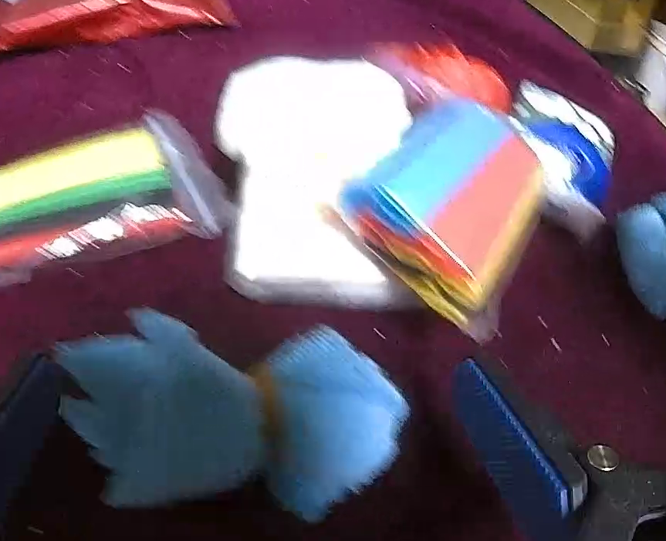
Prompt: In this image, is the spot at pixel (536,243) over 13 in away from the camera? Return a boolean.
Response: false

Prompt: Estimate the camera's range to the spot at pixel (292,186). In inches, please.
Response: The depth is 6.2 in.

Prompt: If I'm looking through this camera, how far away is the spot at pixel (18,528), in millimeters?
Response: Its depth is about 99 mm.

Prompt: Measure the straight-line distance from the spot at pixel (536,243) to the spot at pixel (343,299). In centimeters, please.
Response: Close to 9.1 cm.

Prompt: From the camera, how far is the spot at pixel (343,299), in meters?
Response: Close to 0.163 m.

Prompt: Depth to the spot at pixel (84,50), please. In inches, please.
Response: It's 9.2 in away.

